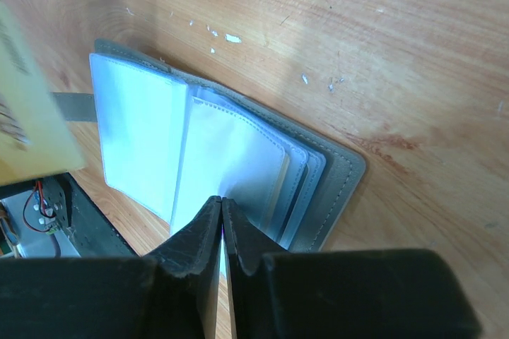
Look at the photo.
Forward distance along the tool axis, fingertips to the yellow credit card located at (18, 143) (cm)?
2.6 centimeters
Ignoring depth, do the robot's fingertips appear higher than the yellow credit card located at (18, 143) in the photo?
No
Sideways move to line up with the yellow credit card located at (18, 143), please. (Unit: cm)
Left by 10.1 centimeters
